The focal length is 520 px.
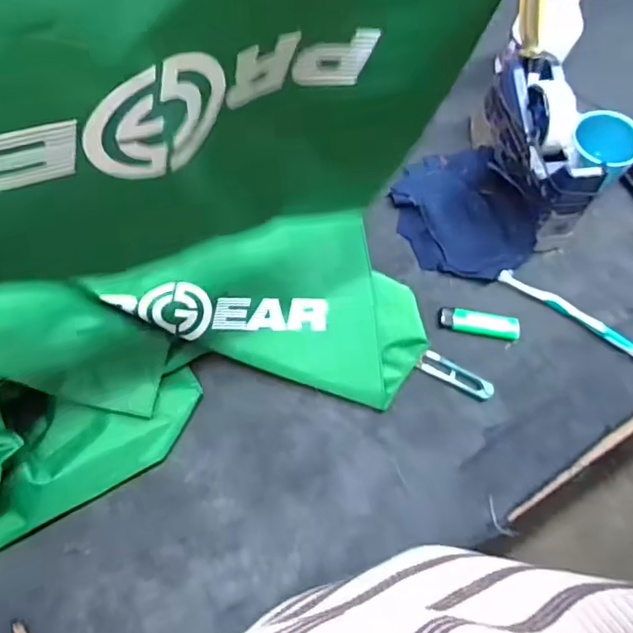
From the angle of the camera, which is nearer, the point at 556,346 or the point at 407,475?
the point at 407,475

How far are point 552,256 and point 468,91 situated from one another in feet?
0.85

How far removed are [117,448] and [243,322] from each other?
16.6cm

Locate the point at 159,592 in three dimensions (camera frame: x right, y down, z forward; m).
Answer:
(-0.139, 0.237, 0.474)

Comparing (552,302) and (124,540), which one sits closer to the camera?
(124,540)

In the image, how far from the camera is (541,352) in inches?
23.33

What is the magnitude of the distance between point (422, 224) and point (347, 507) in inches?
12.80

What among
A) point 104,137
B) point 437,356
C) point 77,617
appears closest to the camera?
point 104,137

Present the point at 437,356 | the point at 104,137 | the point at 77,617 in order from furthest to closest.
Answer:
1. the point at 437,356
2. the point at 77,617
3. the point at 104,137

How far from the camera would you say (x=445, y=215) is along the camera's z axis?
25.29 inches

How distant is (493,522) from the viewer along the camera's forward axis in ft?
1.72

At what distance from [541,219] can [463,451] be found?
263mm

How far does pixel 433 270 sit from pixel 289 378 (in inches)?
8.23

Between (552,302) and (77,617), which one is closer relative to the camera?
(77,617)

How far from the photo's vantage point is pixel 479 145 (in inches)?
26.33

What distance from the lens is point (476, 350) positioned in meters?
0.59

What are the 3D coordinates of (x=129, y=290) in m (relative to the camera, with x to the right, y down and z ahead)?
(-0.190, -0.026, 0.514)

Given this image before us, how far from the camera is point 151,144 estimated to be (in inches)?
8.95

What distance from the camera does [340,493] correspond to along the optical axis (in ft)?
1.69

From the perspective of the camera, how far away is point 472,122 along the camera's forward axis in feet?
2.28

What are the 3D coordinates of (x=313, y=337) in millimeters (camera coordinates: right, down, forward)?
(-5, 20, 538)

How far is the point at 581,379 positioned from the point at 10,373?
1.815ft

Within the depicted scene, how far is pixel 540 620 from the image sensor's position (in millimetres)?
254
